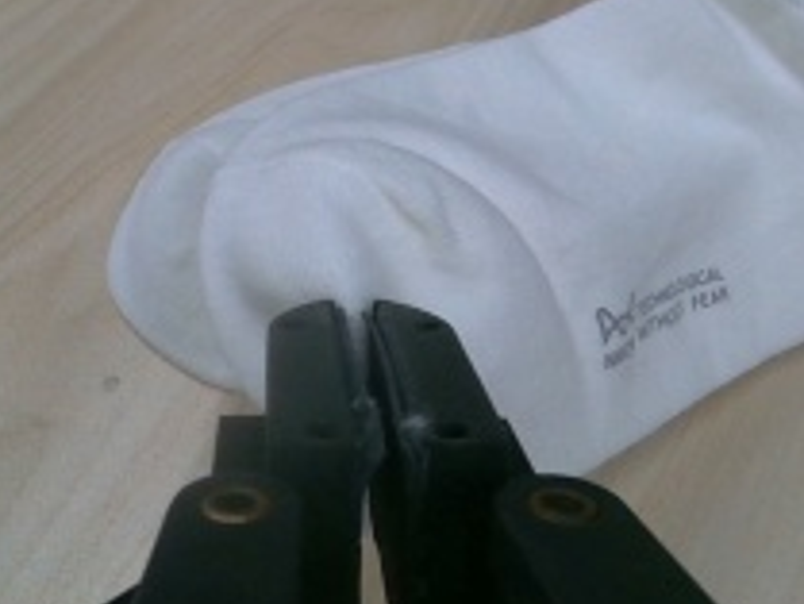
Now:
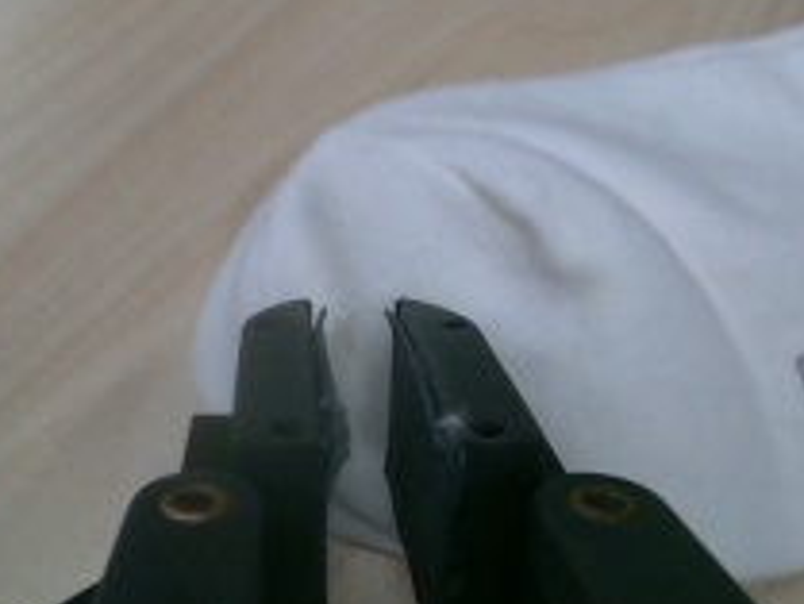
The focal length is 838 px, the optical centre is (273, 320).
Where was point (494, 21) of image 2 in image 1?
[316, 2]
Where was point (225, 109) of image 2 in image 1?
[116, 66]
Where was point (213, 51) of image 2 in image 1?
[106, 22]
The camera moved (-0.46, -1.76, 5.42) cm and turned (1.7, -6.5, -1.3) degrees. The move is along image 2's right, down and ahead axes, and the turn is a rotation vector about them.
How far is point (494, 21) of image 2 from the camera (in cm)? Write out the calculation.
In image 1: (316, 2)
Lens distortion: small
Without the rotation = (316, 2) rotated by (-1.7, 6.5, 1.3) degrees = (418, 28)
Parallax in x = 418 − 494 = -76 px
Pixels from centre = 418 − 273 = 145 px
Depth = (focal length × move right − pixels from centre × move ahead) ÷ parallax = (838 × (-0.46) − 145 × 5.42) ÷ (-76) = (-385.48 − 785.9) ÷ (-76) = -1171.38 ÷ (-76) = 15.4 cm
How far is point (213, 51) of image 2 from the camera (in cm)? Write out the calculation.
In image 1: (106, 22)
Lens distortion: small
Without the rotation = (106, 22) rotated by (-1.7, 6.5, 1.3) degrees = (211, 52)
Parallax in x = 211 − 213 = -2 px, too small to triangulate
Estimated depth ≈ 15.0 cm
